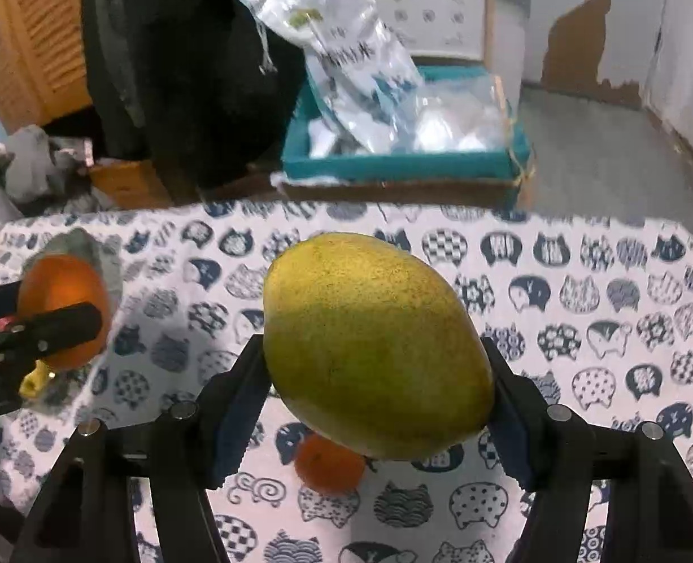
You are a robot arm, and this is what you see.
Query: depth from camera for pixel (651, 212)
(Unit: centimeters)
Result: 75.4 cm
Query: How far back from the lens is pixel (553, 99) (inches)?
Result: 45.8 in
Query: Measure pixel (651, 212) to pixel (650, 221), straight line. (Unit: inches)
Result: 31.3 in
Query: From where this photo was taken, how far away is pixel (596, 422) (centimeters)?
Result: 20.4 cm
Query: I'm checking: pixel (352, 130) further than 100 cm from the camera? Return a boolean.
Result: False
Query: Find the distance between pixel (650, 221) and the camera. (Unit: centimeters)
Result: 26.6 cm
